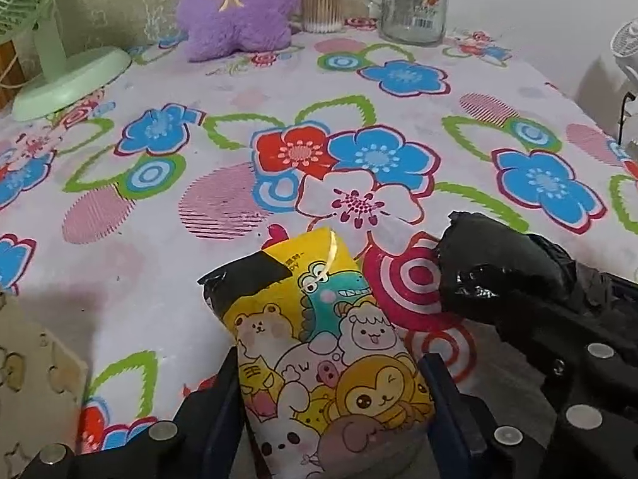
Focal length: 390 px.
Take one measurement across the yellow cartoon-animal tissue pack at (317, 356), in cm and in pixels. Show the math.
True size ≈ 4.6 cm
Endpoints: (240, 382), (395, 331)
Apparent size = √((395 − 240)² + (382 − 331)²) = 163 px
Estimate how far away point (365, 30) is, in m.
0.427
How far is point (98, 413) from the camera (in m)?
0.130
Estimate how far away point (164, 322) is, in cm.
16.0
